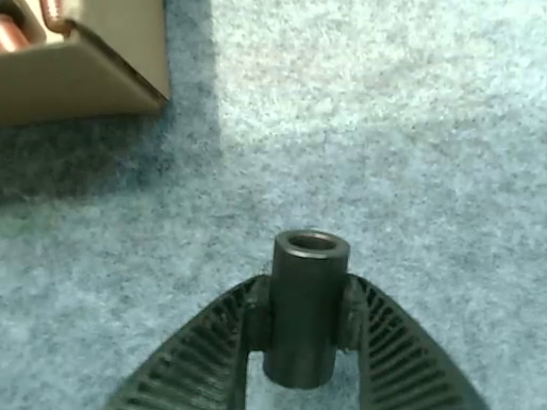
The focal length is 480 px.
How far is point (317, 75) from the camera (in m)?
0.154
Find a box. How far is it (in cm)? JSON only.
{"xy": [75, 70], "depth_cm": 11.8}
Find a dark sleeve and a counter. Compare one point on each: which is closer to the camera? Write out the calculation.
Dark sleeve: at (304, 306), depth ~ 11.3 cm
Counter: at (458, 102), depth ~ 15.1 cm
Comparison: 11.3 < 15.1
Closer to the camera: dark sleeve
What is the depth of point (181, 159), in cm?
15.2
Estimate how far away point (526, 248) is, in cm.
14.5
